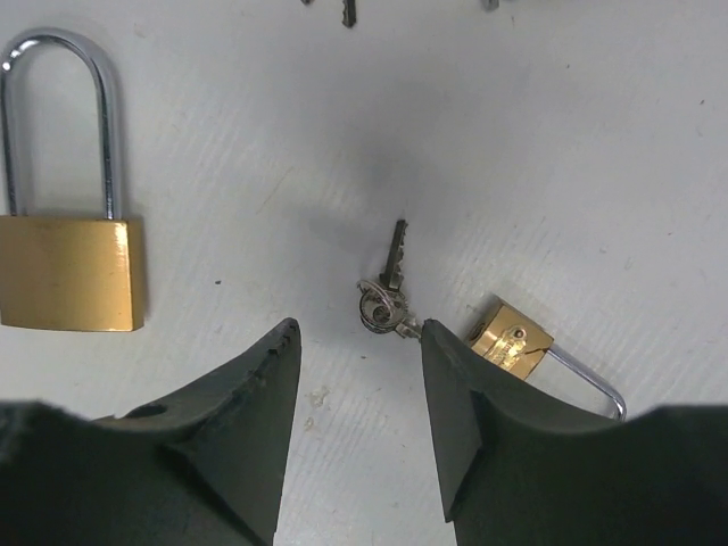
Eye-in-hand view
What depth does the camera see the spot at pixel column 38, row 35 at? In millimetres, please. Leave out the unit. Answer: 170
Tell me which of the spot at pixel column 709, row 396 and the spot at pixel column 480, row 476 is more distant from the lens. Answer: spot at pixel column 709, row 396
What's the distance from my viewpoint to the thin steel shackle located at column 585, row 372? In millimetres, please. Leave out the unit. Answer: 184
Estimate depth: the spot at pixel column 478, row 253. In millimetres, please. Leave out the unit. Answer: 178
